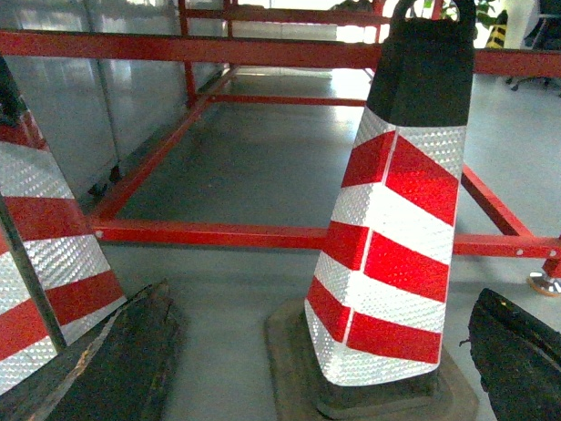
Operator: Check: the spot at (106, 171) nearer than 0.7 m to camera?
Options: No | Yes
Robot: No
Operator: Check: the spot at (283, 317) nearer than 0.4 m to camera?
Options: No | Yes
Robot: No
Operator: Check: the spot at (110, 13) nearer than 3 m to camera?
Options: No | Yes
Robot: Yes
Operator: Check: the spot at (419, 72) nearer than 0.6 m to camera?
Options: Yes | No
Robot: Yes
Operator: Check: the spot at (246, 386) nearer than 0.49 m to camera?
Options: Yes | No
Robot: No
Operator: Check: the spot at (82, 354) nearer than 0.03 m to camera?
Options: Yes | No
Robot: No
